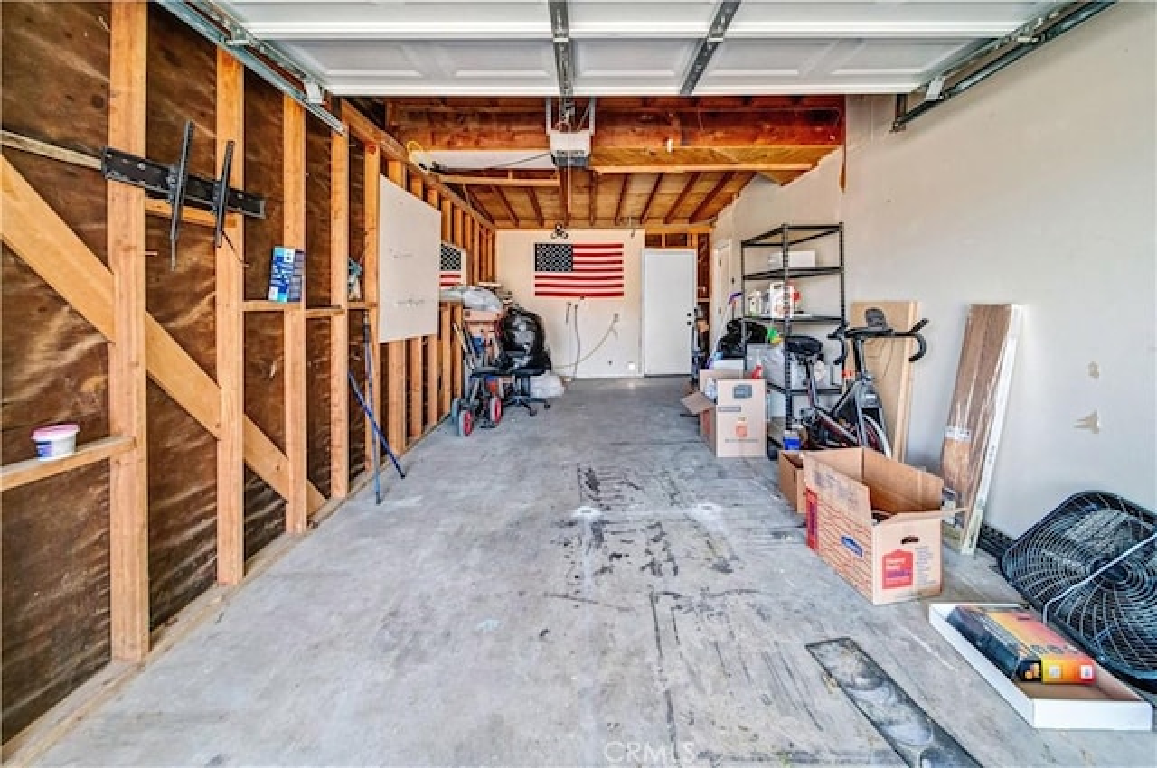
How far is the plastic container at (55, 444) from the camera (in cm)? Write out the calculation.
Endpoints: (31, 439), (77, 439)
Real span ≈ 12.0 cm
Span in pixels = 77 - 31 = 46 px
Focal length ≈ 510 px
Distance from the camera = focal length · real span / span in pixels = 510 · 12.0 / 46 = 133.0 cm
